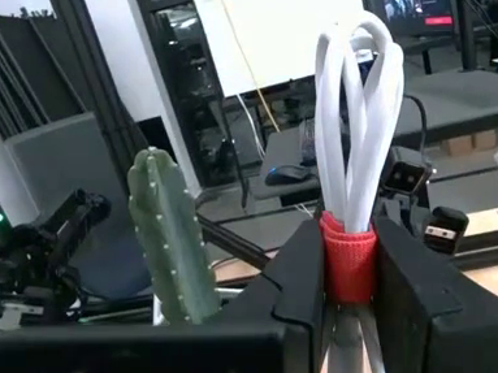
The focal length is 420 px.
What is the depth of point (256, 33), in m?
3.296
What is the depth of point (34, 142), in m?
1.790
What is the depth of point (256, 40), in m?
3.314
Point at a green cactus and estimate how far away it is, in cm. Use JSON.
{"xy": [169, 235], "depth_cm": 43.3}
